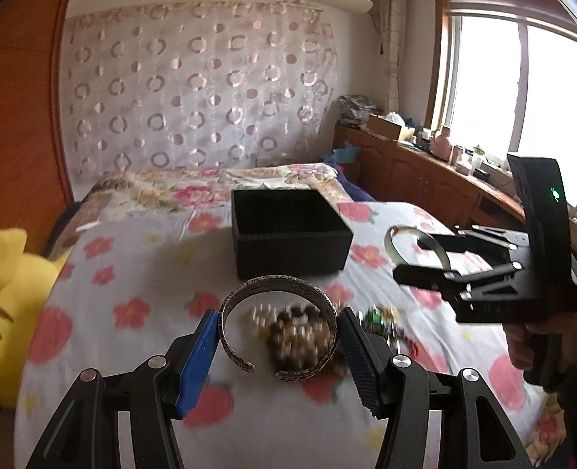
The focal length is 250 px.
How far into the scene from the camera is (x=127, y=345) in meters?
0.175

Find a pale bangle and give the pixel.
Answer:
(416, 244)

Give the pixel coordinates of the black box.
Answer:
[290, 234]

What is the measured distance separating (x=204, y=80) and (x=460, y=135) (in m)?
2.062

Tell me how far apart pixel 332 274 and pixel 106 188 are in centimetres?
121.1

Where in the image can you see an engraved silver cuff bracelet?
(278, 325)

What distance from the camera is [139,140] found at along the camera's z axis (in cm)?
164.0

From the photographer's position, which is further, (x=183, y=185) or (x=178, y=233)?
(x=183, y=185)

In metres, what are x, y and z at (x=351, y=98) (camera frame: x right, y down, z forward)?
(0.594, -1.279, 2.050)

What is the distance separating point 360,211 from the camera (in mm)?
457

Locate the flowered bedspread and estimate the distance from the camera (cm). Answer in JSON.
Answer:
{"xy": [126, 282], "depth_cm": 23.9}

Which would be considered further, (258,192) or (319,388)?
(258,192)

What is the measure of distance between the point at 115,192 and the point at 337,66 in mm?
2049

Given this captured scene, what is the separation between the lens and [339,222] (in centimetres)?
29.9

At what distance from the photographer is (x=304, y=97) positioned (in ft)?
6.366

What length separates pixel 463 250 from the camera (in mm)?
204

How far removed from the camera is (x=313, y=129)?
6.864ft

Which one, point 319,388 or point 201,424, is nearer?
point 201,424

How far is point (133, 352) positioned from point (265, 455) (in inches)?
5.56

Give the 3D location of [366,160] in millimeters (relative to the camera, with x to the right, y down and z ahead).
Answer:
(637, -606, 1918)

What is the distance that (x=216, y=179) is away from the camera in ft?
4.111
